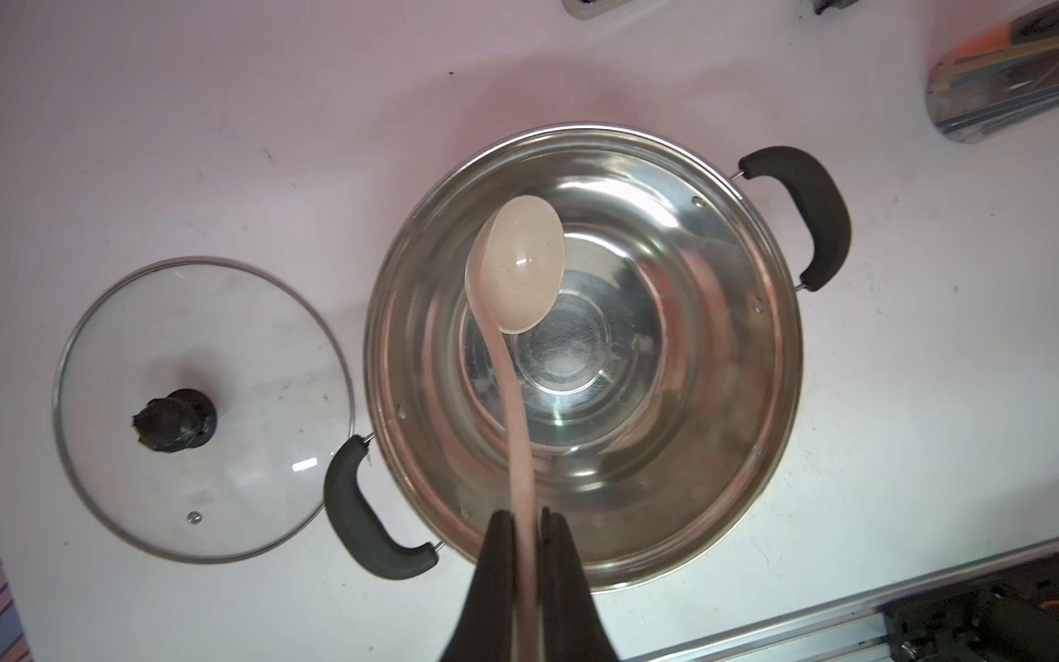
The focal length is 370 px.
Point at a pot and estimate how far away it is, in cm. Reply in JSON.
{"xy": [659, 362], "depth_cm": 34.0}
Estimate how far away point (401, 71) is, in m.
0.319
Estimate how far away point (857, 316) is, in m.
0.347
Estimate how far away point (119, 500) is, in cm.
32.1
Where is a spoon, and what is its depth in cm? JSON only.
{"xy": [531, 274], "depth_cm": 27.4}
